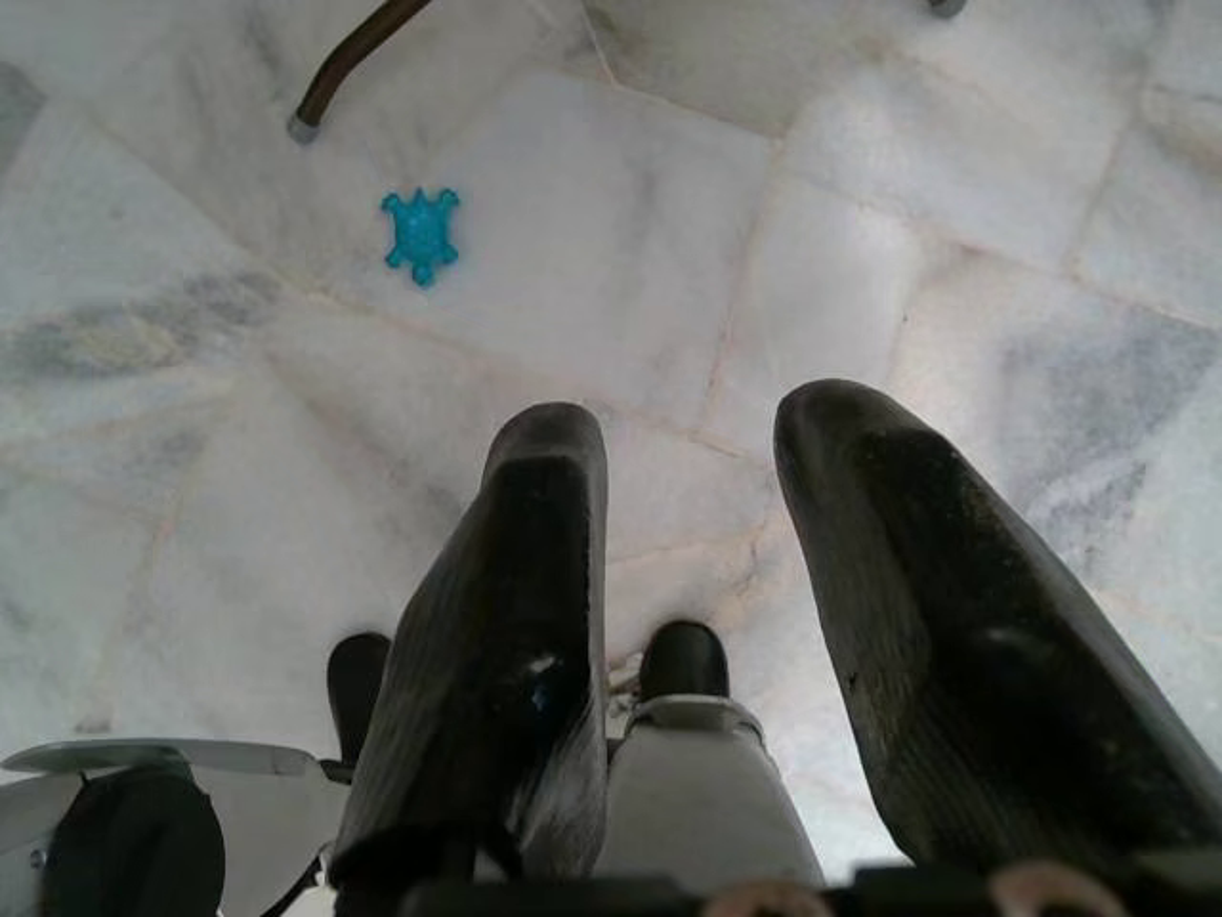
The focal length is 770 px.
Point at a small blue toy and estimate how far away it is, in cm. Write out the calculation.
Location: (422, 220)
Endpoints: (420, 190), (420, 287)
Size in the image = 287 - 190 = 97 px
Physical size ≈ 9.2 cm
Depth = focal length × physical size / size in the image = 770 × 9.2 / 97 = 73.0 cm
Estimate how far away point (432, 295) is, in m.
0.70
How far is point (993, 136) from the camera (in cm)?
69.0
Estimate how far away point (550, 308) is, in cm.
68.9
